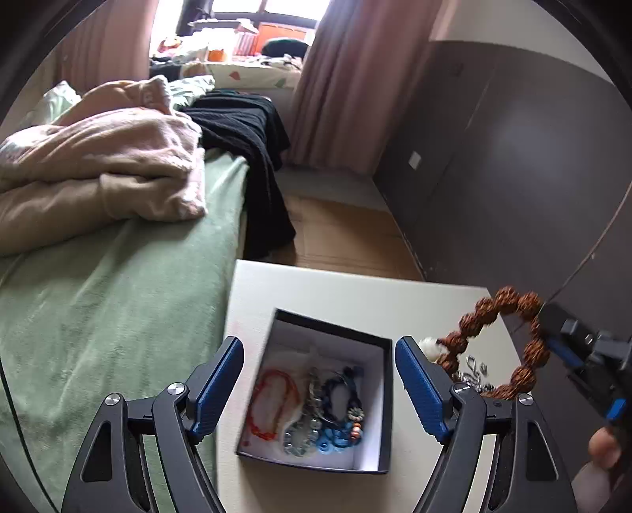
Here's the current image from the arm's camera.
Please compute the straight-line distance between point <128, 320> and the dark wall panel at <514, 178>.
approximately 1014 millimeters
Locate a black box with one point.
<385, 403>
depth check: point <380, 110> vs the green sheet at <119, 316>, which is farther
point <380, 110>
